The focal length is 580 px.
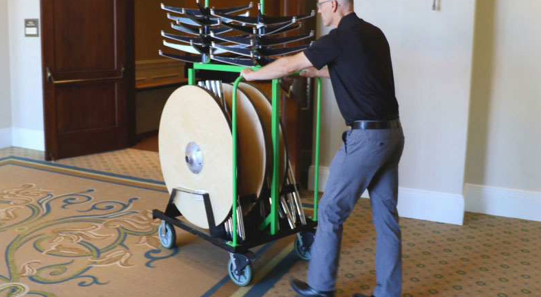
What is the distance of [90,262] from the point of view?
3627 mm

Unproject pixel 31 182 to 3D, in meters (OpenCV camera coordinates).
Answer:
(-2.21, 0.32, 5.39)

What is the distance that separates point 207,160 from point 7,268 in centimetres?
137

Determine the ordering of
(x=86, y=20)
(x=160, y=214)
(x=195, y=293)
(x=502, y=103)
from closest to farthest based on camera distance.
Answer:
(x=195, y=293) → (x=160, y=214) → (x=502, y=103) → (x=86, y=20)

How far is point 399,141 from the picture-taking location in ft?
9.88

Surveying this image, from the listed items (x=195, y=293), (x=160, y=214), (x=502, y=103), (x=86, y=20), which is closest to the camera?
(x=195, y=293)

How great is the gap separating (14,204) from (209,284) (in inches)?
87.3

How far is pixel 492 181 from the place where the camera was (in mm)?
4781

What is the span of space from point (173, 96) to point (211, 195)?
672mm

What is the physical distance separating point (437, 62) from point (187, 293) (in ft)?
8.54

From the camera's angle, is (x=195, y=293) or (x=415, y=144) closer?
(x=195, y=293)

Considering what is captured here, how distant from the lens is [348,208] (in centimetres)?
303

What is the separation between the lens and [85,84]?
6.47 meters

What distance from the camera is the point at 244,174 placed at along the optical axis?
11.5 feet

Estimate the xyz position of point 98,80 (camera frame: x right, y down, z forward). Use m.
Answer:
(-1.95, -0.77, 6.58)

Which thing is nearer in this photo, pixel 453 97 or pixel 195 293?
pixel 195 293

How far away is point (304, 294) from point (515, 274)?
1.39 m

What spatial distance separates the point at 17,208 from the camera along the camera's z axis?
4630 millimetres

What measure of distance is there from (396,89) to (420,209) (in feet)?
3.19

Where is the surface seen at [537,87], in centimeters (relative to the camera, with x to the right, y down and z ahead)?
(206, -47, 455)

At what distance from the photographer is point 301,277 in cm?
349

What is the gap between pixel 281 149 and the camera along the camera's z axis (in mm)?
3542

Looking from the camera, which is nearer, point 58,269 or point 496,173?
point 58,269
